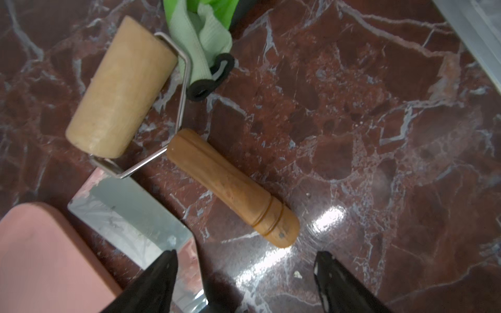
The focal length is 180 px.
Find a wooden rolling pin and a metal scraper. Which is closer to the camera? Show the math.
Wooden rolling pin: at (260, 209), depth ~ 13.1 cm
Metal scraper: at (113, 205), depth ~ 16.0 cm
Depths: 13.1 < 16.0
Answer: wooden rolling pin
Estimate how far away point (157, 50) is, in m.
0.12
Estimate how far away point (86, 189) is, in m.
0.16
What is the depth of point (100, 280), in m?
0.18
